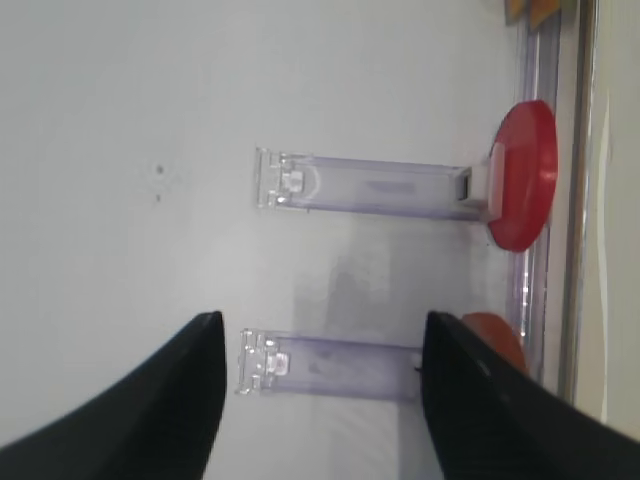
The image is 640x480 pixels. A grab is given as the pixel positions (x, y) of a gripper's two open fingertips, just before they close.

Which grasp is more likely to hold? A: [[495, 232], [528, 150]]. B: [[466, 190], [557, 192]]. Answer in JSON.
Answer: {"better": "B", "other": "finger_hits_object"}

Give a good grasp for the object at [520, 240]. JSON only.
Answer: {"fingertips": [[471, 141], [570, 211]]}

